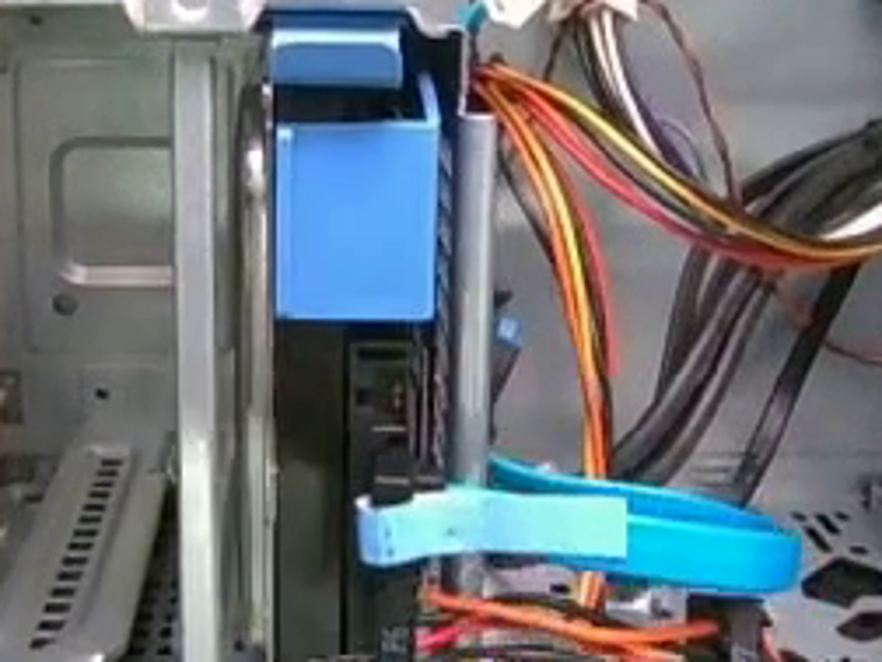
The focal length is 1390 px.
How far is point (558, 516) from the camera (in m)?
0.183
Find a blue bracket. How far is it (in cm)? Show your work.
Position in the image: (694, 541)
Edges: (358, 506), (798, 543)
Size in pixels = √((798 - 358)² + (543 - 506)²) = 442 px
Real size ≈ 6.1 cm
Depth = focal length × real size / size in pixels = 1390 × 6.1 / 442 = 19.2 cm
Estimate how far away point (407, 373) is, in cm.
19.2
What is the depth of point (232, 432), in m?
0.199
